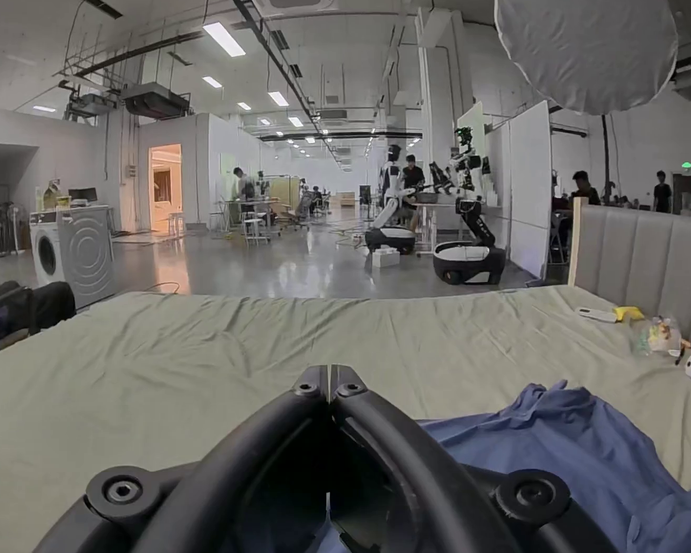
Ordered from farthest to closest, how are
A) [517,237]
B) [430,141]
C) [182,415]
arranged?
[430,141], [517,237], [182,415]

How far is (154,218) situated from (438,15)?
7.29m

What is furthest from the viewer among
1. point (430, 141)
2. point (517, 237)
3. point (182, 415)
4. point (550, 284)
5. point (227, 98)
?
point (227, 98)

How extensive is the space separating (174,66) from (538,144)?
24.839 feet

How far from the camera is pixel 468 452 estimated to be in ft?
1.30

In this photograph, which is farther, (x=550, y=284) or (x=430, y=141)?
(x=430, y=141)

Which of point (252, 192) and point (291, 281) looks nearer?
point (291, 281)

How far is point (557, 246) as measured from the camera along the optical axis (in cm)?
353.3

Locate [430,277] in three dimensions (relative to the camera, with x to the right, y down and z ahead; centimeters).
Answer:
(89.3, 1.7, 308.3)

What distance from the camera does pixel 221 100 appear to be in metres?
6.65

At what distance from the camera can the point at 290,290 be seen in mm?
2885

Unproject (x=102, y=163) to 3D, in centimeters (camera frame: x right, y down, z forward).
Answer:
(-584.1, -254.8, 521.9)

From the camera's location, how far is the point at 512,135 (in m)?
2.92

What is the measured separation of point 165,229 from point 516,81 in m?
9.43

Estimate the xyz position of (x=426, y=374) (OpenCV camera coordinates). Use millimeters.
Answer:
(175, 216, 621)

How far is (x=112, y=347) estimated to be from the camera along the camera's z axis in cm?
62.9

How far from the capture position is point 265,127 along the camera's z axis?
23.097 feet

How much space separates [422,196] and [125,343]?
153.65 inches

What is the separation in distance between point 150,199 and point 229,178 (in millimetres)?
2093

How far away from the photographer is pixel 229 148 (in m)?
6.78

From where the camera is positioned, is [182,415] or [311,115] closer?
[182,415]

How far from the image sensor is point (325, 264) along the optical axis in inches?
153.15

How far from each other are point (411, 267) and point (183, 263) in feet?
10.25
